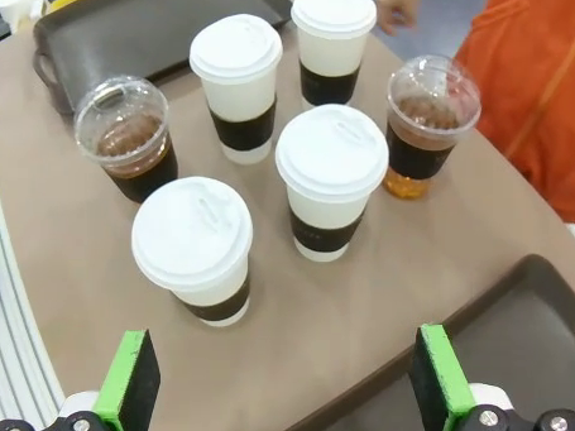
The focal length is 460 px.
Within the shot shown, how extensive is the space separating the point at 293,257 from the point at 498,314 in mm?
232

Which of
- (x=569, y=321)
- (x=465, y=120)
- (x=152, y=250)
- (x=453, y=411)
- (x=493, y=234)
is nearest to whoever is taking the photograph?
(x=453, y=411)

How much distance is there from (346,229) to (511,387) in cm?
24.1

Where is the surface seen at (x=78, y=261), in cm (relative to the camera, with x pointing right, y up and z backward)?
(-24.0, -5.3, -49.1)

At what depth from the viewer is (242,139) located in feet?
1.599

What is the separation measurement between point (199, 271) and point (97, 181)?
1.001 feet

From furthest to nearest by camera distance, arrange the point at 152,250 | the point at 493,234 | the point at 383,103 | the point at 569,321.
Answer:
the point at 383,103, the point at 493,234, the point at 569,321, the point at 152,250

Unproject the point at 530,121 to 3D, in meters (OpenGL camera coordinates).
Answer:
(0.354, 0.136, -0.597)

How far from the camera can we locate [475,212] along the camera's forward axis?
51.6 cm

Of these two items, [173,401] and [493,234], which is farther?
[493,234]

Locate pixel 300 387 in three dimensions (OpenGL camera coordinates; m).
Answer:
(0.012, -0.166, -0.424)

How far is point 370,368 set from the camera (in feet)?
1.418

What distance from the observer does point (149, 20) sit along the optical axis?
2.261 ft

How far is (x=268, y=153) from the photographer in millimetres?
558

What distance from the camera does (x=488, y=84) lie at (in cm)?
63.5

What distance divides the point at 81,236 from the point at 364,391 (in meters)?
0.358

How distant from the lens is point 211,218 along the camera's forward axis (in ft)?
1.059

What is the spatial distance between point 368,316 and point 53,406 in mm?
439

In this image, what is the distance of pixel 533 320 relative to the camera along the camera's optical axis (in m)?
0.446

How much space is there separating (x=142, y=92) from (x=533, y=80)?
1.667 ft

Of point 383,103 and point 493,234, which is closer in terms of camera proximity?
point 493,234

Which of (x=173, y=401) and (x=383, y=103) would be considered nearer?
(x=173, y=401)

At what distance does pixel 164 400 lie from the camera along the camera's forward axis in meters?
0.418
